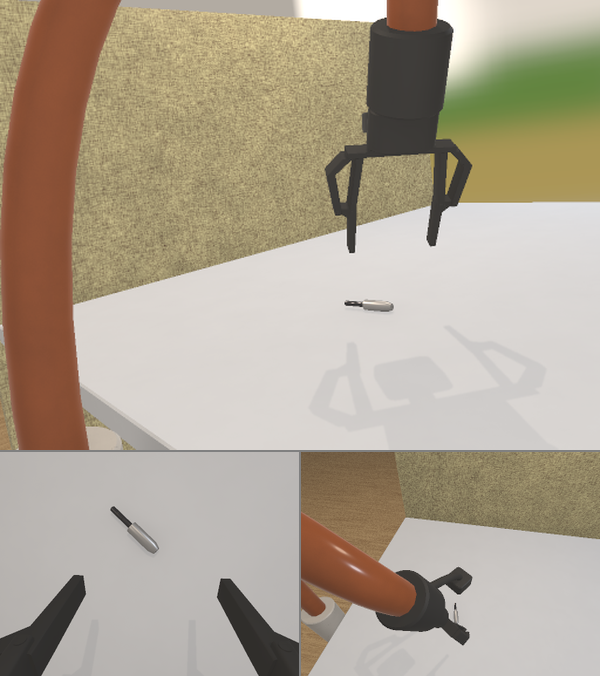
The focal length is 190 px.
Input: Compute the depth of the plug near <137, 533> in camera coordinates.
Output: 20.3 cm
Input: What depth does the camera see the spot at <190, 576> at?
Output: 21.2 cm
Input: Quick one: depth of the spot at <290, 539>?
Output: 20.6 cm
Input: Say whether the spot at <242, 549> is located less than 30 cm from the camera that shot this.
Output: Yes
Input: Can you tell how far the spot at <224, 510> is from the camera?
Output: 21.1 cm
